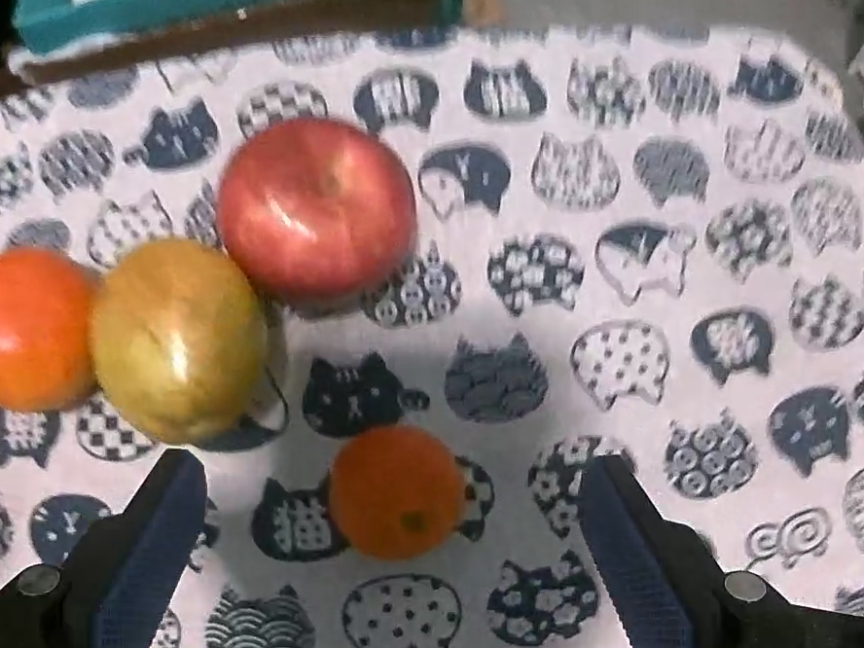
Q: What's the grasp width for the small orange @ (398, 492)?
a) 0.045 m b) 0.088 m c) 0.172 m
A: a) 0.045 m
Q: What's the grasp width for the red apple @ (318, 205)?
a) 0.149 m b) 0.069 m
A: b) 0.069 m
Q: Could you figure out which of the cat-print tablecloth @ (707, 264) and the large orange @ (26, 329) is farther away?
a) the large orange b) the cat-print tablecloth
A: b) the cat-print tablecloth
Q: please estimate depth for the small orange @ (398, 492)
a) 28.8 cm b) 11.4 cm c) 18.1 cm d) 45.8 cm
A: c) 18.1 cm
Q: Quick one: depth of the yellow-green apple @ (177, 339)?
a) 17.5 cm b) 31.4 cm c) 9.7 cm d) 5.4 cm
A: a) 17.5 cm
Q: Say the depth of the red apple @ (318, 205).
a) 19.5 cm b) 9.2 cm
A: a) 19.5 cm
